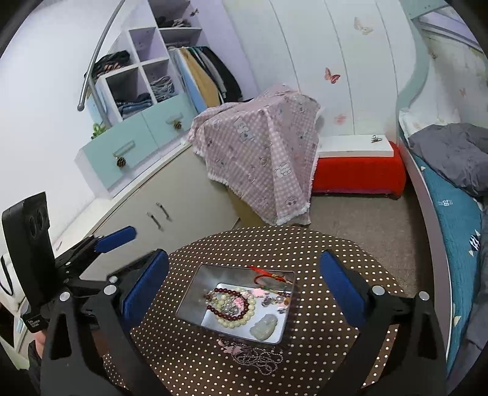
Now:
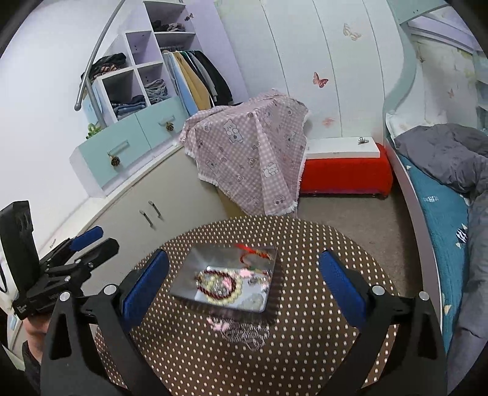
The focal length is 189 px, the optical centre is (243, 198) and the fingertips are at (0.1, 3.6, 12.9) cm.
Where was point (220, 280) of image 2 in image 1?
[231, 299]
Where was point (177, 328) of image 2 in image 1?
[186, 348]
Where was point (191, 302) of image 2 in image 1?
[201, 327]
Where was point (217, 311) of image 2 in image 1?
[227, 336]
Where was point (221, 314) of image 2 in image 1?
[232, 338]
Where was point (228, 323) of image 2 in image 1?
[240, 347]
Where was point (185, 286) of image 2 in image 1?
[193, 303]
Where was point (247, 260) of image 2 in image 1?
[261, 281]
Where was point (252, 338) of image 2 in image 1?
[265, 363]
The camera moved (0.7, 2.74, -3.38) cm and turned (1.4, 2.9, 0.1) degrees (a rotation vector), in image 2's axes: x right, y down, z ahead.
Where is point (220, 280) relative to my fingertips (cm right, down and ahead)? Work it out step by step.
In image 1: (231, 299)
Lens distortion: too large to triangulate
Estimated depth ≈ 29.3 cm
Right of the camera ≈ -3.8 cm
Down from the camera ≈ 13.8 cm
Offset = (right, down, depth) - fingertips = (-3.8, 13.8, 29.3) - (0.1, 3.6, 12.9) = (-3.9, 10.2, 16.4) cm
If I closed now, would that point be between the fingertips? no
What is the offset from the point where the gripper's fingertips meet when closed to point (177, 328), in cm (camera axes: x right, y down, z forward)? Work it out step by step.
In image 1: (186, 348)
Lens distortion: too large to triangulate
Estimated depth ≈ 23.8 cm
Right of the camera ≈ -10.6 cm
Down from the camera ≈ 21.1 cm
Offset = (right, down, depth) - fingertips = (-10.6, 21.1, 23.8) - (0.1, 3.6, 12.9) = (-10.7, 17.5, 10.9) cm
If I closed now, would that point be between the fingertips? no
